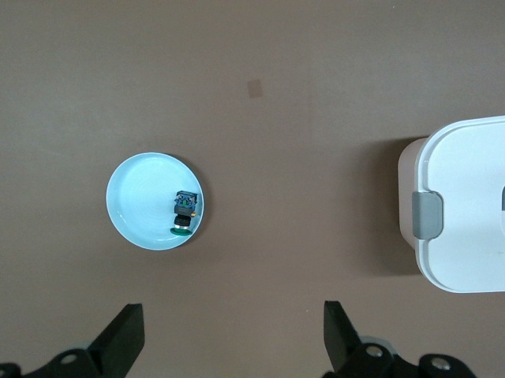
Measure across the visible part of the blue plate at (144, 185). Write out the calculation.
Real span ≈ 18.6 cm
Opposite edges: (121, 234), (188, 167)
Span in the image = √((188 - 121)² + (234 - 167)²) = 95 px
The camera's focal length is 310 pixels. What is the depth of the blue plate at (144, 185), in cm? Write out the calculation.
Distance = focal length × real span / span in the image = 310 × 18.6 / 95 = 60.7 cm
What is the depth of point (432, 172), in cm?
39.7
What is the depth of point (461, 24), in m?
0.506
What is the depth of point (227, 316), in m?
0.615
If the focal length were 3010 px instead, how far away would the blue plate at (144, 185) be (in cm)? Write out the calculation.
Distance = focal length × real span / span in the image = 3010 × 18.6 / 95 = 589.3 cm
